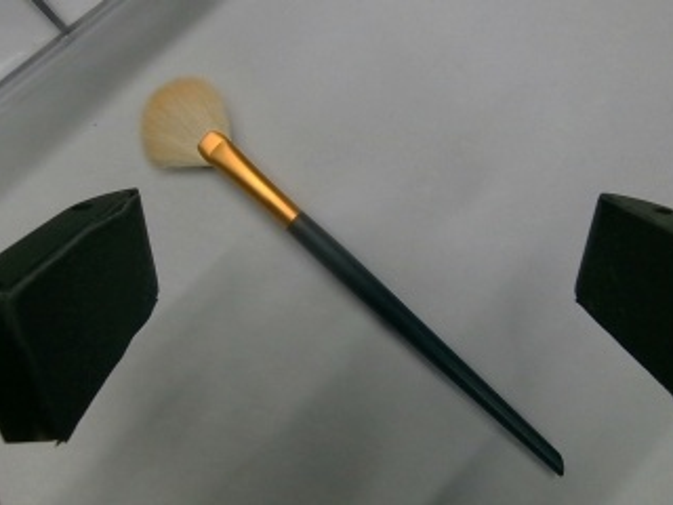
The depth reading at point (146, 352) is thirteen centimetres.
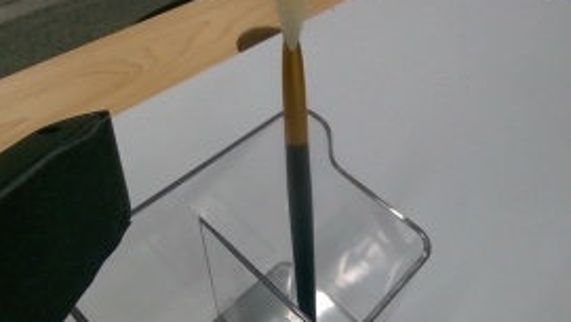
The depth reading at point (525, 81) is thirty-two centimetres.
